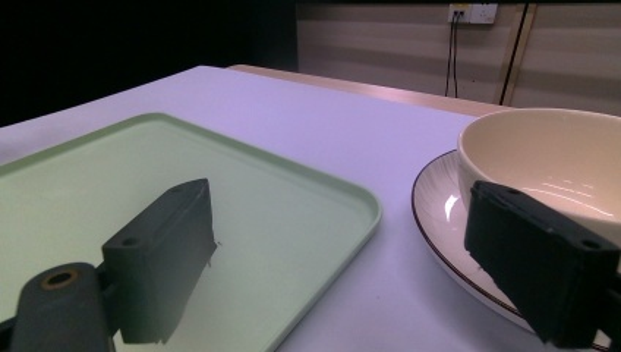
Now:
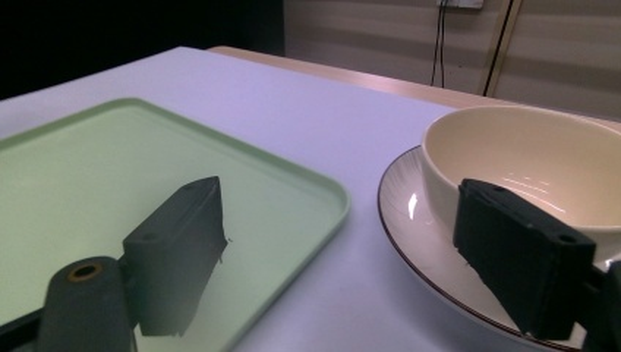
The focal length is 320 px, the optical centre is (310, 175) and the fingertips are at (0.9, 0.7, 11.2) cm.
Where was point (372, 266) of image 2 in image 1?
[410, 273]
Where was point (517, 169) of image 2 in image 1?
[556, 172]
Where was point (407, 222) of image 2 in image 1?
[442, 227]
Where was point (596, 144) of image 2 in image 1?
out of view
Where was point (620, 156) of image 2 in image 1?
out of view
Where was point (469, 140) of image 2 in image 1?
[504, 143]
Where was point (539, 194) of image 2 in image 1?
[582, 198]
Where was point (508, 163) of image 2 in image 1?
[547, 166]
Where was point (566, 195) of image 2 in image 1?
[613, 199]
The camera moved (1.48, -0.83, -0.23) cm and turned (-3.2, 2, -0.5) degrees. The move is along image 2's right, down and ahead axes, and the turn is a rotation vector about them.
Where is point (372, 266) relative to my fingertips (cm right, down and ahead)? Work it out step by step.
Same point in image 1: (410, 273)
Lens distortion: small
Without the rotation = (410, 273) rotated by (3.2, -2, 0.5) degrees = (396, 254)
Disparity in x = 396 − 372 = 24 px
Pixels from centre = 396 − 310 = 86 px
Depth = (focal length × move right − pixels from centre × move ahead) / disparity = (320 × 1.48 − 86 × (-0.23)) / 24 = (473.6 − (-19.78)) / 24 = 493.38 / 24 = 20.6 cm
Right of the camera = (x − centre x) × depth / focal length = (372 − 310) × 20.6 / 320 = 4.0 cm
Down from the camera = (y − centre y) × depth / focal length = (266 − 175) × 20.6 / 320 = 5.9 cm
Offset = (right, down, depth) − fingertips = (4.0, 5.9, 20.6) − (0.9, 0.7, 11.2) = (3.1, 5.2, 9.4) cm
Between the fingers? no
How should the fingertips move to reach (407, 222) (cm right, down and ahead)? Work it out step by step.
Same point in image 1: (442, 227)
Lens distortion: small
Without the rotation = (442, 227) rotated by (3.2, -2, 0.5) degrees = (428, 209)
Disparity in x = 428 − 407 = 21 px
Pixels from centre = 428 − 310 = 118 px
Depth = (focal length × move right − pixels from centre × move ahead) / disparity = (320 × 1.48 − 118 × (-0.23)) / 21 = (473.6 − (-27.14)) / 21 = 500.74 / 21 = 23.8 cm
Right of the camera = (x − centre x) × depth / focal length = (407 − 310) × 23.8 / 320 = 7.2 cm
Down from the camera = (y − centre y) × depth / focal length = (222 − 175) × 23.8 / 320 = 3.5 cm
Offset = (right, down, depth) − fingertips = (7.2, 3.5, 23.8) − (0.9, 0.7, 11.2) = (6.3, 2.8, 12.6) cm
Between the fingers? no
